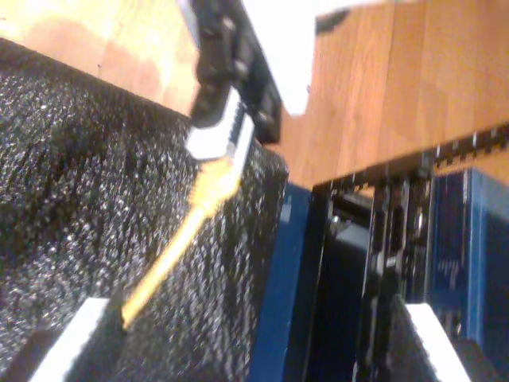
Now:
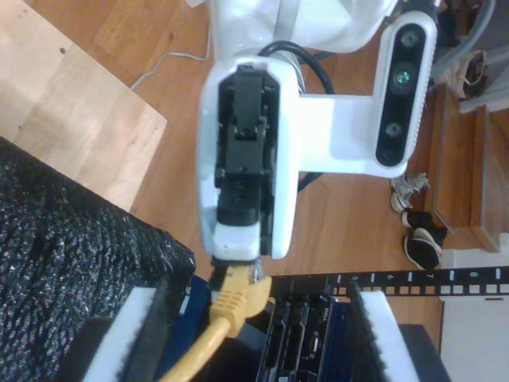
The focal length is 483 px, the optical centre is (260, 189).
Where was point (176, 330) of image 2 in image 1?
[282, 235]
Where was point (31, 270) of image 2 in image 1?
[129, 186]
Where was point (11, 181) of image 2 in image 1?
[92, 106]
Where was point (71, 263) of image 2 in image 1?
[165, 176]
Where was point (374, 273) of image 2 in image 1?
[474, 133]
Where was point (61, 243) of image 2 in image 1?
[152, 159]
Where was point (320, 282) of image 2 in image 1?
[417, 157]
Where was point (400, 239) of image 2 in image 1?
out of view
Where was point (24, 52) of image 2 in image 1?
out of view
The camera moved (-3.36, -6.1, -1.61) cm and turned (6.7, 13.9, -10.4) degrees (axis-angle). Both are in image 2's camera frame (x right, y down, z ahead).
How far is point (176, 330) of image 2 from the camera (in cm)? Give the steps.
Same point in image 1: (282, 235)
Lens distortion: small
Without the rotation = (282, 235) rotated by (-6.7, -13.9, 10.4) degrees = (149, 287)
Shift in y = 287 - 330 = -43 px
Pixels from centre = 287 - 189 = 98 px
Depth = (focal length * move down - pixels from centre * move ahead) / shift = (483 * (-6.1) - 98 * (-1.61)) / (-43) = (-2946.3 - (-157.78)) / (-43) = -2788.52 / (-43) = 64.8 cm
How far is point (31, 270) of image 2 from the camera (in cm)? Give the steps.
Same point in image 1: (129, 186)
Lens distortion: small
Without the rotation = (129, 186) rotated by (-6.7, -13.9, 10.4) degrees = (-11, 208)
Shift in y = 208 - 270 = -62 px
Pixels from centre = 208 - 189 = 19 px
Depth = (focal length * move down - pixels from centre * move ahead) / shift = (483 * (-6.1) - 19 * (-1.61)) / (-62) = (-2946.3 - (-30.59)) / (-62) = -2915.71 / (-62) = 47.0 cm
